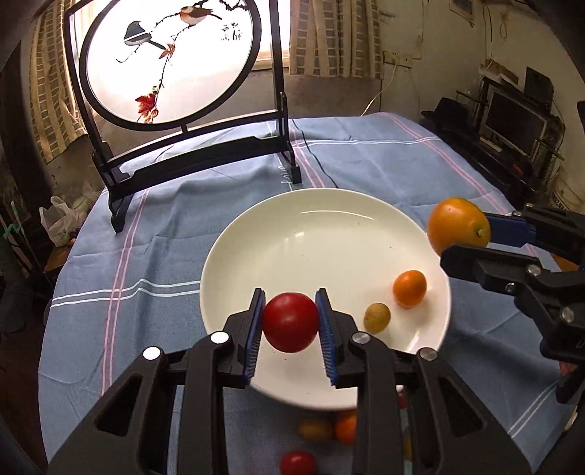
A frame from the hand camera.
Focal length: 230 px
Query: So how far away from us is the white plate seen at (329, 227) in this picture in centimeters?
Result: 28.5 centimetres
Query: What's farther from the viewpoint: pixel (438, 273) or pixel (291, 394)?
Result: pixel (438, 273)
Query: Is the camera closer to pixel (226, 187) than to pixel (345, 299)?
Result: no
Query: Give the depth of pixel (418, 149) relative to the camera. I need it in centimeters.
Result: 44.7 centimetres
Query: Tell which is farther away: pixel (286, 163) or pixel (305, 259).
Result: pixel (286, 163)
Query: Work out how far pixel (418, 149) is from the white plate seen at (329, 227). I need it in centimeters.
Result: 36.6 centimetres
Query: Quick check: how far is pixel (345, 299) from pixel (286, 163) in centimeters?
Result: 27.5 centimetres
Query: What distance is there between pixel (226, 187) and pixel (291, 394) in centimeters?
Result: 33.2 centimetres
